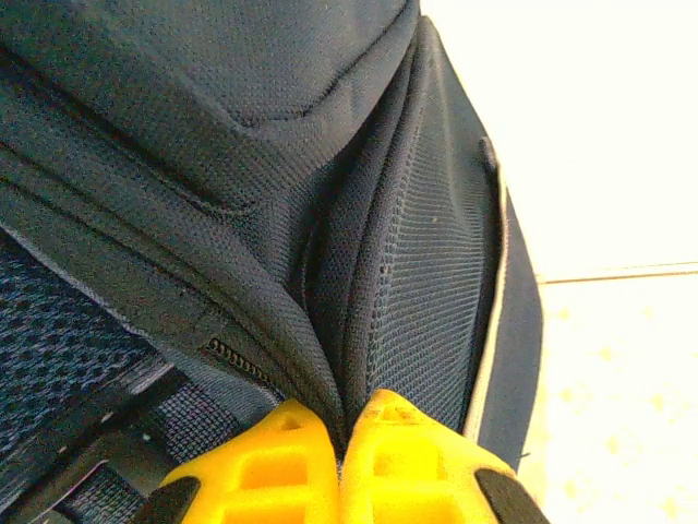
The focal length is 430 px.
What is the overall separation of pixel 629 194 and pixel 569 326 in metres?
0.285

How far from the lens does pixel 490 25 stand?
388mm

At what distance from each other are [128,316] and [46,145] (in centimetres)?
3.1

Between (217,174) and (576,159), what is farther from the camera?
(576,159)

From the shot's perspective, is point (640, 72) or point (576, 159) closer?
point (640, 72)

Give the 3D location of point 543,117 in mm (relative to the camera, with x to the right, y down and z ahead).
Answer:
(222, -161, 472)

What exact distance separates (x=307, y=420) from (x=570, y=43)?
0.443 metres

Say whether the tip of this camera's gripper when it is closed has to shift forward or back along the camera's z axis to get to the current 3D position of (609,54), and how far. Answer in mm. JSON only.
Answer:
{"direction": "forward", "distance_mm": 298}

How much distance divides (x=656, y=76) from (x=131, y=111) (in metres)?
0.495

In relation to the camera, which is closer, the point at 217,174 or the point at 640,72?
the point at 217,174

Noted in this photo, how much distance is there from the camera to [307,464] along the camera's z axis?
66 mm

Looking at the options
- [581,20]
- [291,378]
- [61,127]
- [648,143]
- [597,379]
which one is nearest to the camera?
[61,127]

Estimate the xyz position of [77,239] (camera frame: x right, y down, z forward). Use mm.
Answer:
(-44, -4, 71)

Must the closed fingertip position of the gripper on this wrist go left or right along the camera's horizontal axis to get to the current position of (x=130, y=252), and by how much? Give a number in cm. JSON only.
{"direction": "left", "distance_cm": 3.8}

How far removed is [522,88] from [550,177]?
15.8cm

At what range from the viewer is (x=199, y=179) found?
75 millimetres

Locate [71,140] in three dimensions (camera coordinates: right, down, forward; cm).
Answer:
(-4.2, -1.9, 6.5)

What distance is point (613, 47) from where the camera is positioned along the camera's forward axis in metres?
0.385

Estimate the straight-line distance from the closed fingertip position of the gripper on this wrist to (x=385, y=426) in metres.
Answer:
0.020

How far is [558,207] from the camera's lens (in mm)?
612

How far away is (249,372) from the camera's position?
0.085 m

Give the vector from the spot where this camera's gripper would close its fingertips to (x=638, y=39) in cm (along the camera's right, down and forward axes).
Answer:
(25.9, -23.2, 28.2)

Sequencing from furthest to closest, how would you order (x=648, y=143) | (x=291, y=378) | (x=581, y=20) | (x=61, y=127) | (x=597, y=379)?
(x=597, y=379), (x=648, y=143), (x=581, y=20), (x=291, y=378), (x=61, y=127)

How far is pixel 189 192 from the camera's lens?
7.6cm

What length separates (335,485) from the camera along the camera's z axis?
6.1cm

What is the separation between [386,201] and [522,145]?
471 mm

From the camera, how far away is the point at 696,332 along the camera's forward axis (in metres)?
0.650
